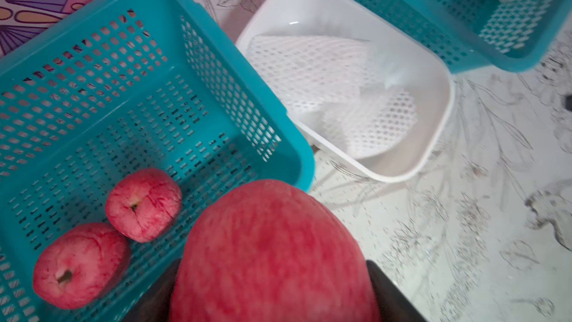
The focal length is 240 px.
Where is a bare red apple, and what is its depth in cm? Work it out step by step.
Position in the image: (81, 265)
Endpoints: (58, 237), (103, 294)
Span in the image = sqrt((103 - 58)^2 + (294 - 237)^2) = 73 px
Actual span ≈ 6.5 cm
Distance from the camera = focal length * actual span / span in the image = 240 * 6.5 / 73 = 21.4 cm
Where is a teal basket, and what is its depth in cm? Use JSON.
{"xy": [133, 88], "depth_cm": 30.8}
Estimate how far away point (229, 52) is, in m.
0.23
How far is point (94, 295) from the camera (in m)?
0.22
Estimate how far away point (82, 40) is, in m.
0.23
